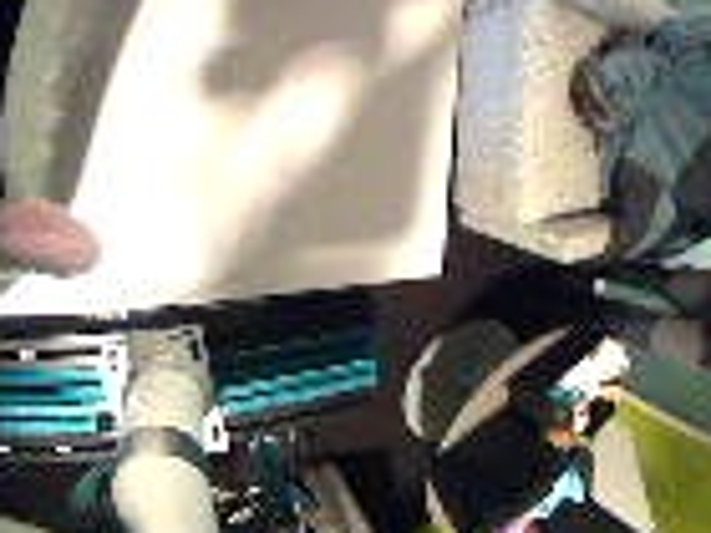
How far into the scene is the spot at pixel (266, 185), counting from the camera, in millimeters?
422 mm.
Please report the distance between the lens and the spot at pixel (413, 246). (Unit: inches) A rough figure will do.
20 in.
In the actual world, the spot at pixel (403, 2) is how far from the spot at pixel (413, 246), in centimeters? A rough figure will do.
31 cm.
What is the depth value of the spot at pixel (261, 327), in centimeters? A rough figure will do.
51 cm.
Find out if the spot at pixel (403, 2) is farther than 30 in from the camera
No.
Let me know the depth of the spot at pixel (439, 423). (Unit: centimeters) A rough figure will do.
167 cm.
